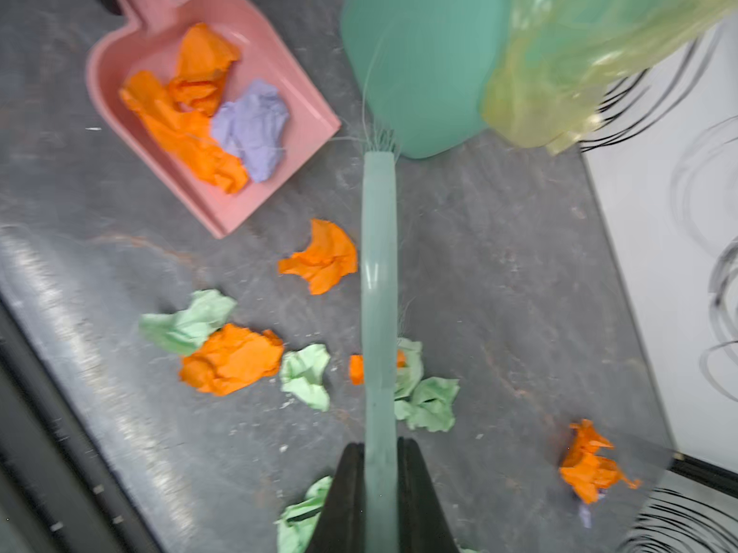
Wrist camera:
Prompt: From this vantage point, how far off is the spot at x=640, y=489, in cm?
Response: 55.2 cm.

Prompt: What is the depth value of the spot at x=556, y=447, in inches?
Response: 18.5 in.

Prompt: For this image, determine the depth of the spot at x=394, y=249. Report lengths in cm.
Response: 8.1 cm.

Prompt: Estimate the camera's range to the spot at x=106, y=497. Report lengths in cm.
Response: 26.0 cm.

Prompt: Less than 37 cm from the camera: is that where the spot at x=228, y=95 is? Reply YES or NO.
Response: YES.

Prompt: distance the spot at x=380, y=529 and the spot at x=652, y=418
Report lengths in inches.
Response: 29.7 in.

